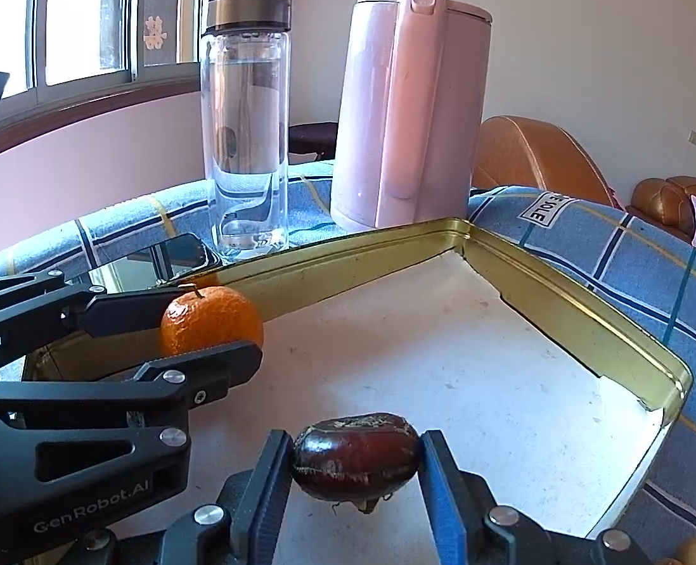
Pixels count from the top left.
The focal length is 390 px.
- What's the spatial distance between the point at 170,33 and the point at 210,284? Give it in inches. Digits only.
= 80.1
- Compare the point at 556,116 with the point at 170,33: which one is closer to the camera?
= point at 170,33
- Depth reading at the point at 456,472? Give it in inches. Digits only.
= 3.4
